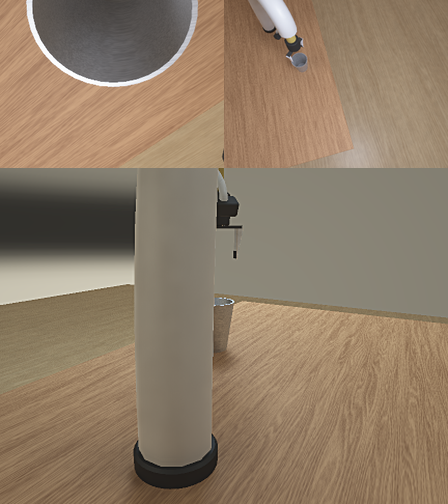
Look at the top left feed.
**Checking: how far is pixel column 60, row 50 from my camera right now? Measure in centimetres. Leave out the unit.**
20.3

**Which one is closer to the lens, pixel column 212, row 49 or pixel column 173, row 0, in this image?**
pixel column 173, row 0

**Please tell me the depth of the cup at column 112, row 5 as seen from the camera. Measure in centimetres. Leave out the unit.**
27.3

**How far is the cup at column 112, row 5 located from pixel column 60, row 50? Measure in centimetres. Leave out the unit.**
8.9

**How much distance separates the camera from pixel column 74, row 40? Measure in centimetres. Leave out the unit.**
21.9

